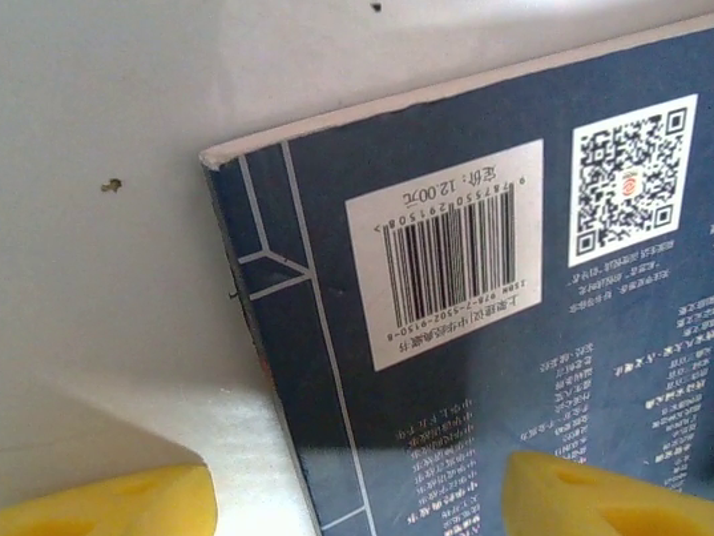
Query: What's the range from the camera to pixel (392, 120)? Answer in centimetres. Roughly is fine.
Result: The camera is 7cm from pixel (392, 120).
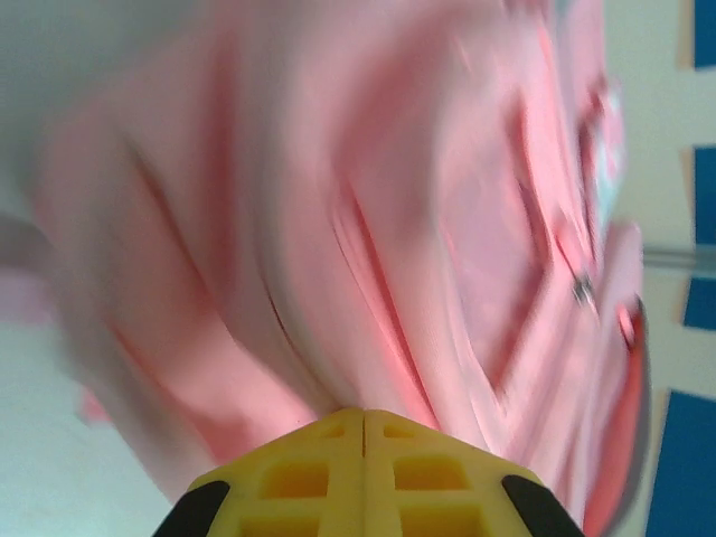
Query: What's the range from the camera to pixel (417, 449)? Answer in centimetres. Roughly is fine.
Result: The camera is 7cm from pixel (417, 449).
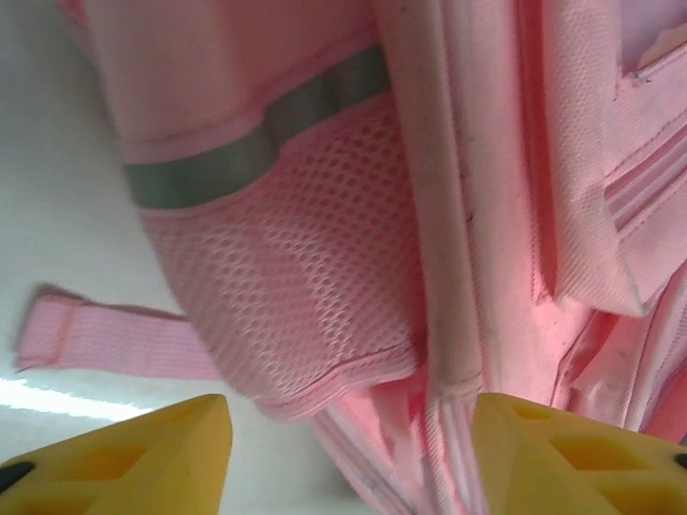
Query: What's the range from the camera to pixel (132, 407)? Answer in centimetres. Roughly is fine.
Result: The camera is 17cm from pixel (132, 407).
